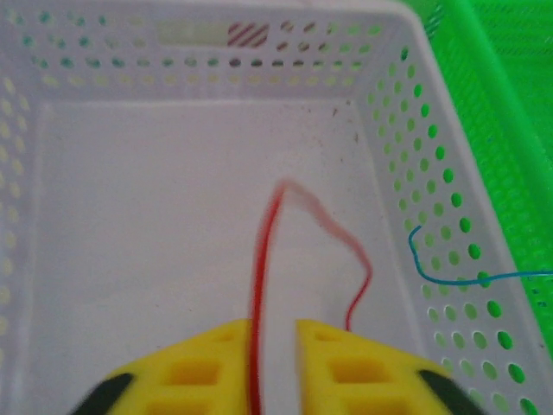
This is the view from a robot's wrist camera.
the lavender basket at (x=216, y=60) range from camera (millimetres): 224
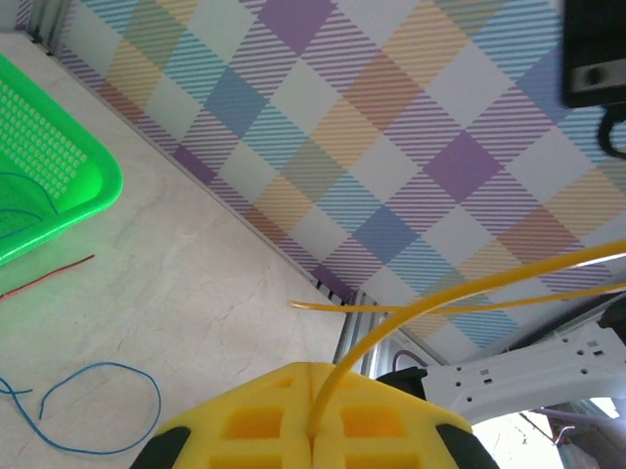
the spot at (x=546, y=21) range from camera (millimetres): 509
